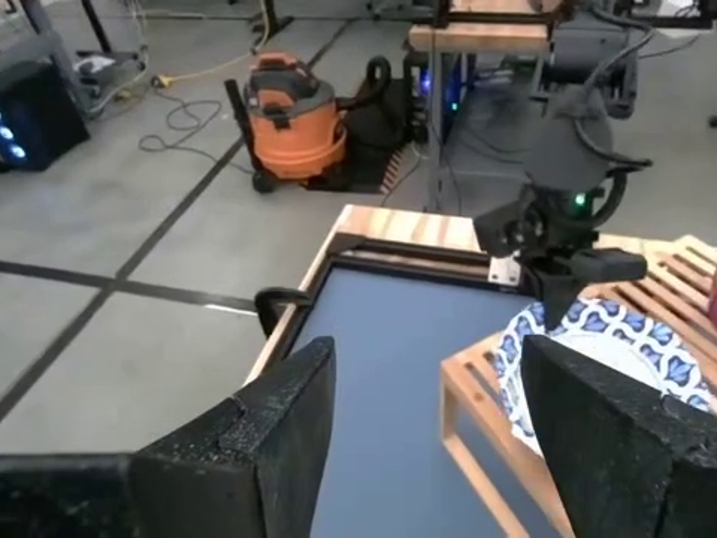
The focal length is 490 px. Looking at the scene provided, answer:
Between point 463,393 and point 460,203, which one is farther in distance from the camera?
point 460,203

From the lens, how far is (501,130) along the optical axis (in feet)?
8.556

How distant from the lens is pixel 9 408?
1861 mm

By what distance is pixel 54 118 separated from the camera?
3.355m

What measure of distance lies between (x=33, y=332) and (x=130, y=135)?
74.90 inches

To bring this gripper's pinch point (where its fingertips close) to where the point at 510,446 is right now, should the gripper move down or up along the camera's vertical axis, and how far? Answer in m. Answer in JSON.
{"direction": "down", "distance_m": 0.145}

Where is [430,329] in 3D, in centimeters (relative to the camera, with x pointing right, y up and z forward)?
(11.8, -9.8, 77.5)

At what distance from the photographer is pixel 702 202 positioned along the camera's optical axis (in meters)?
2.253

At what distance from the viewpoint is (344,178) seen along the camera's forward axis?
9.144 feet

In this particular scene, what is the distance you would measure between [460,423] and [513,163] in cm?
196.6

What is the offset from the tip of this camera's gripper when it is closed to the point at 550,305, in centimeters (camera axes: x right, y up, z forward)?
(17.4, -1.6, 35.8)

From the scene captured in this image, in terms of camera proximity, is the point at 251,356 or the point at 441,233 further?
the point at 251,356

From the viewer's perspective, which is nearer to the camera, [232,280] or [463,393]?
[463,393]

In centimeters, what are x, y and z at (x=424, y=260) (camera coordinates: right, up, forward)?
(12.3, 1.5, 88.4)

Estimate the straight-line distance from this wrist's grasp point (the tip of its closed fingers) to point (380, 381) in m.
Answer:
0.622

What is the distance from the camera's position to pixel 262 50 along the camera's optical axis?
4604 millimetres

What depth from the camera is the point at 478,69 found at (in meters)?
3.168

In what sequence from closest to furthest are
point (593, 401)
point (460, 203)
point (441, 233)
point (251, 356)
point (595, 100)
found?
1. point (593, 401)
2. point (595, 100)
3. point (441, 233)
4. point (251, 356)
5. point (460, 203)

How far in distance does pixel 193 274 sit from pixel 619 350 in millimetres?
2135

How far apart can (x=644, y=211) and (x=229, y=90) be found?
2206mm

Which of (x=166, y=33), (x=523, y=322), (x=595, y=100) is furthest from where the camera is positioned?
(x=166, y=33)

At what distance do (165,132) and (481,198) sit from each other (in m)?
2.429

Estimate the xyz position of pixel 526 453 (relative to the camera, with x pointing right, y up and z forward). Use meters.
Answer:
(0.155, -0.170, 0.434)

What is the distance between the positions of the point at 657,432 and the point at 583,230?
39.9 cm

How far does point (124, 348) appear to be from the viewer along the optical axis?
2.019 meters

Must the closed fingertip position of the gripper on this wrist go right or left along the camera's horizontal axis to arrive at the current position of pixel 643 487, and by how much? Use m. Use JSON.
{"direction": "right", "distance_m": 0.022}

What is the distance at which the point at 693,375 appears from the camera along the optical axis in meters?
0.434
